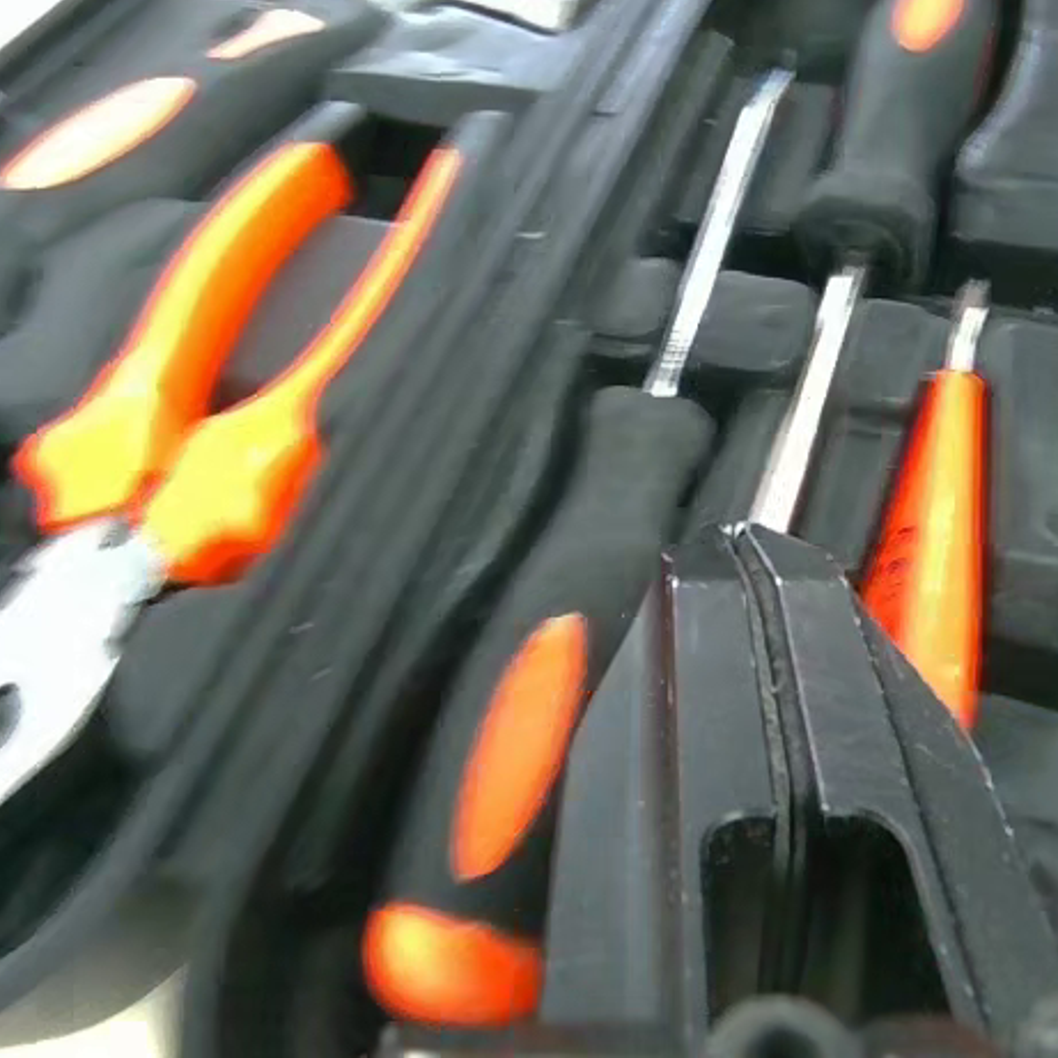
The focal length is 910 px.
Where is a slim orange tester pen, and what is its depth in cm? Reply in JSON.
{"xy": [928, 510], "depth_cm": 11.3}
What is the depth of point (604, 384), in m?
0.136
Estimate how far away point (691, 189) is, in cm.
16.3
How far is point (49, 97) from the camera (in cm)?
18.5
